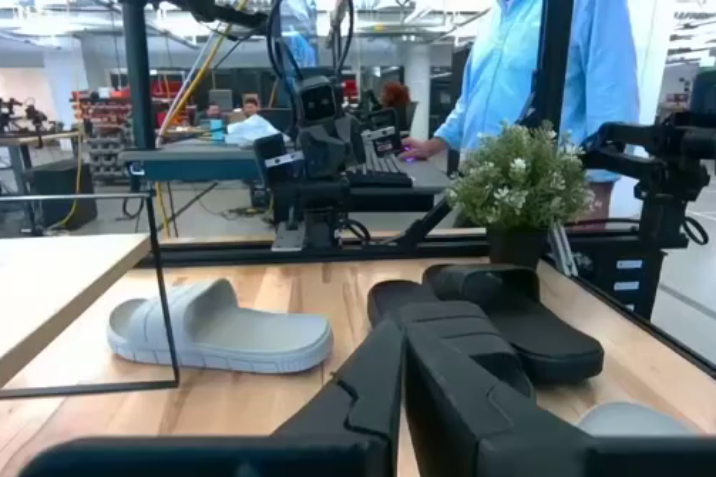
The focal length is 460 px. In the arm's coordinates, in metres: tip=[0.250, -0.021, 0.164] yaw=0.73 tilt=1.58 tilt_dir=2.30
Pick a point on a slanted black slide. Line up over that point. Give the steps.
Slanted black slide: pixel (561, 353)
Where the gripper would land: below the picture
Gap right in the picture ≈ 0.174 m
Gap up in the picture ≈ 0.276 m
Picture right, in the arm's axes = (cos(yaw), sin(yaw)) = (cos(0.73), sin(0.73)) = (0.745, 0.667)
Picture up, in the arm's axes = (-sin(yaw), cos(yaw)) = (-0.667, 0.745)
Move = gap right · picture right + gap up · picture up = 0.174 · (0.745, 0.667) + 0.276 · (-0.667, 0.745) = (-0.054, 0.322) m
Goal = tip + move = (0.250, -0.021) + (-0.054, 0.322) = (0.196, 0.301) m
Length of the move = √((-0.054)² + 0.322²) = 0.326 m
Lined up to begin with (within 0.02 m)? 0.326 ≥ 0.02, so no
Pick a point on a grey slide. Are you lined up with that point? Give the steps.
Grey slide: pixel (232, 336)
Where the gripper would land: below the picture
Gap right in the picture ≈ -0.138 m
Gap up in the picture ≈ 0.312 m
Picture right, in the arm's axes = (cos(yaw), sin(yaw)) = (cos(0.73), sin(0.73)) = (0.745, 0.667)
Picture up, in the arm's axes = (-sin(yaw), cos(yaw)) = (-0.667, 0.745)
Move = gap right · picture right + gap up · picture up = -0.138 · (0.745, 0.667) + 0.312 · (-0.667, 0.745) = (-0.311, 0.140) m
Goal = tip + move = (0.250, -0.021) + (-0.311, 0.140) = (-0.061, 0.119) m
Length of the move = √((-0.311)² + 0.140²) = 0.341 m
Lined up (within 0.02 m)? 0.341 ≥ 0.02, so no
